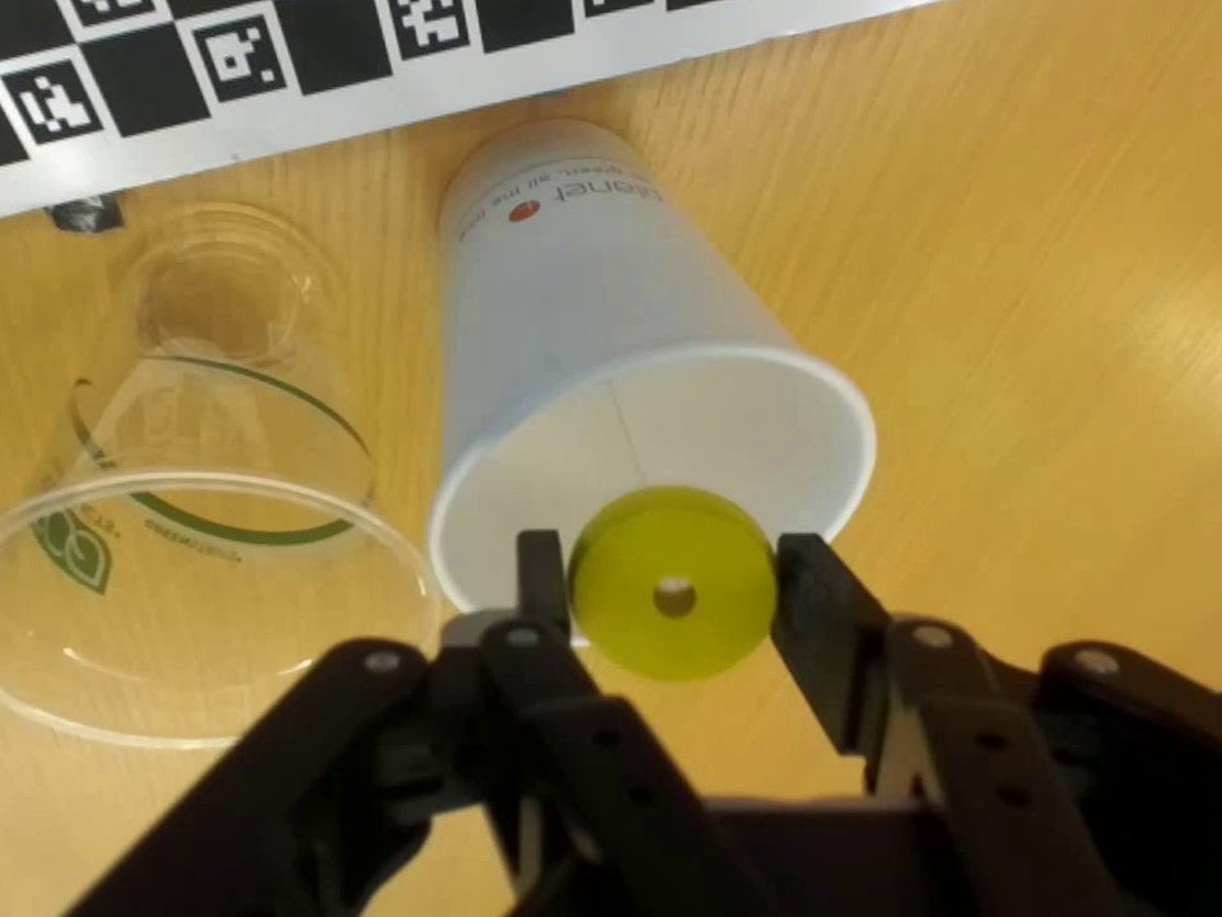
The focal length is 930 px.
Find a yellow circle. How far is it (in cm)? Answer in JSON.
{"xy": [674, 638], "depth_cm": 16.2}
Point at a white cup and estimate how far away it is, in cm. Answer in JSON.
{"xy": [563, 266], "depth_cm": 17.9}
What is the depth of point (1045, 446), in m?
0.36
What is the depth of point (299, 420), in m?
0.19
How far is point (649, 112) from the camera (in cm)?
23.5
